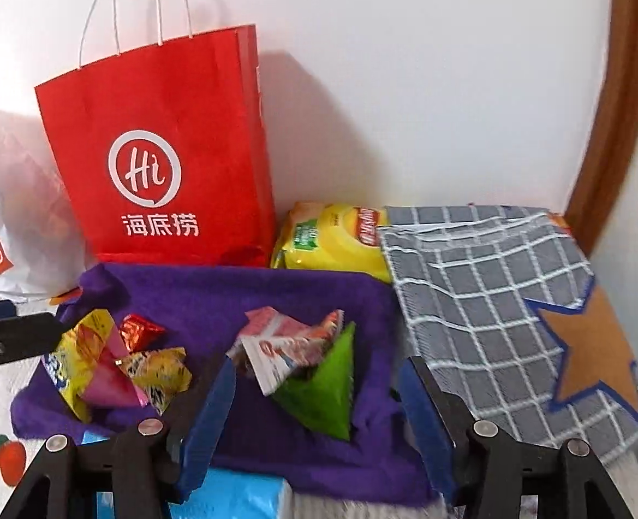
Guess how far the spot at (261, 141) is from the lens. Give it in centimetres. 32.7 cm
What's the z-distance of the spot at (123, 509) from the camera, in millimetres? 43 mm
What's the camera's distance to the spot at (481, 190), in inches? 17.0 in
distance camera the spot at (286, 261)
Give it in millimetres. 366 mm
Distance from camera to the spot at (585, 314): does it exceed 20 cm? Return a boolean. True
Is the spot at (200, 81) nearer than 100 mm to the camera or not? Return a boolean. False
